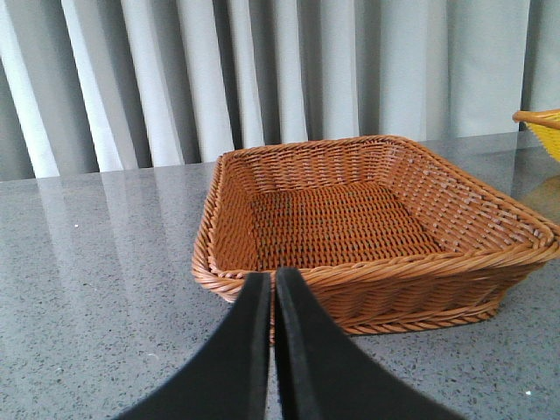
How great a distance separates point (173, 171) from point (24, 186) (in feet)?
0.781

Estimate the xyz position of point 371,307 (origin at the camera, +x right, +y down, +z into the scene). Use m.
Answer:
(0.060, 0.077, 0.282)

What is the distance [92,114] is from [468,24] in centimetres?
64.4

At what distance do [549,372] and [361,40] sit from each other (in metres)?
0.610

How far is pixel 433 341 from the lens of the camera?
285mm

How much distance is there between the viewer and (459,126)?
2.566 ft

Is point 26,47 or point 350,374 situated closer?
point 350,374

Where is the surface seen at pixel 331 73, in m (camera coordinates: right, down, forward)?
(0.087, -0.202, 0.743)

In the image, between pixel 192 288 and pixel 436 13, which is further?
pixel 436 13

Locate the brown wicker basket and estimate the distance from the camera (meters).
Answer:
(515, 235), 0.308 meters

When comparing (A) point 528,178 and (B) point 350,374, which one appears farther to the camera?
(A) point 528,178

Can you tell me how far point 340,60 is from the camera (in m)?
0.731

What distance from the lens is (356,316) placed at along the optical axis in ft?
0.944

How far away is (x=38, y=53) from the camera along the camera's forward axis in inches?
27.11

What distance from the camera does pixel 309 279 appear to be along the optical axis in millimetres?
247

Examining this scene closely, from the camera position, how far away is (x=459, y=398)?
241 millimetres

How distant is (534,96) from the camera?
745mm

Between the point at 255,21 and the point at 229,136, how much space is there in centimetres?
19.7
